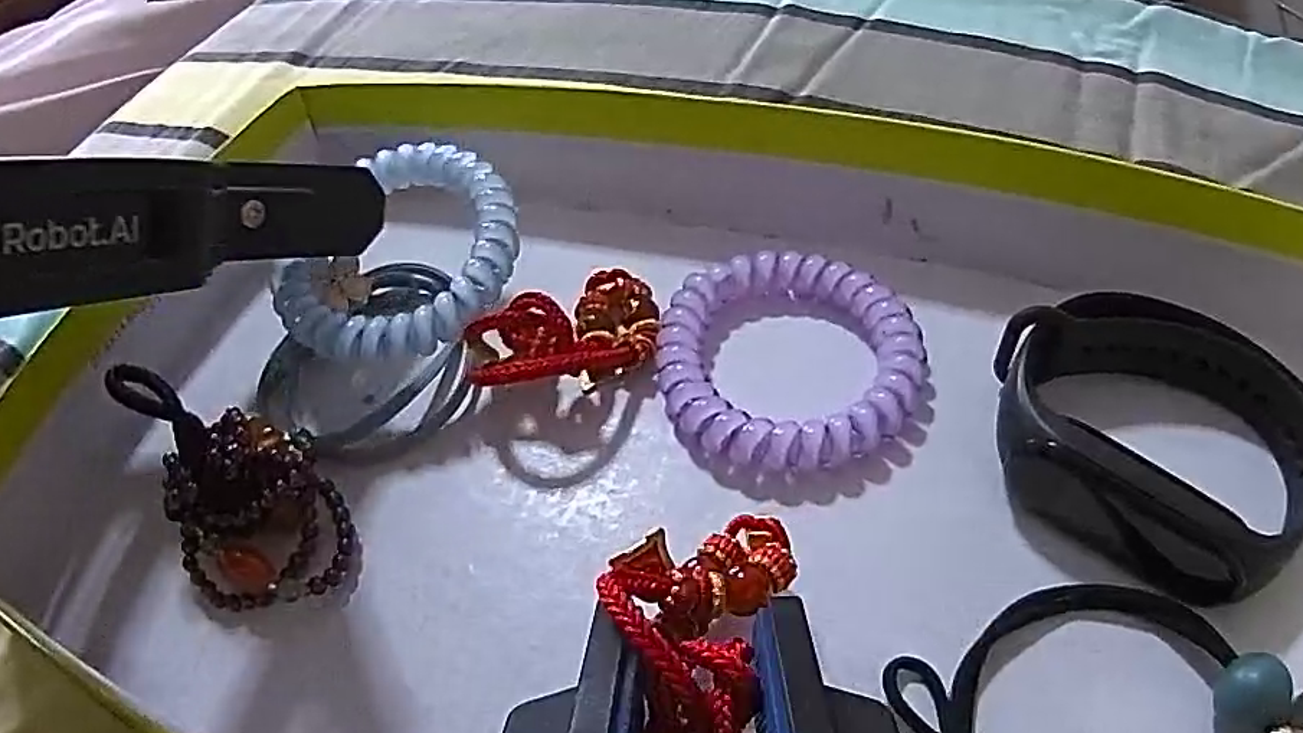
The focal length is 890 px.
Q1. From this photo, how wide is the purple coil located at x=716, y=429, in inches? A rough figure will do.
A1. It's about 2 in across.

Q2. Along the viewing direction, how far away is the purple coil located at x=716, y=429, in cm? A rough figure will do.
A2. Its depth is about 16 cm.

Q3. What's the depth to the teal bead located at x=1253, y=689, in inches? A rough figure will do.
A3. 4 in from the camera.

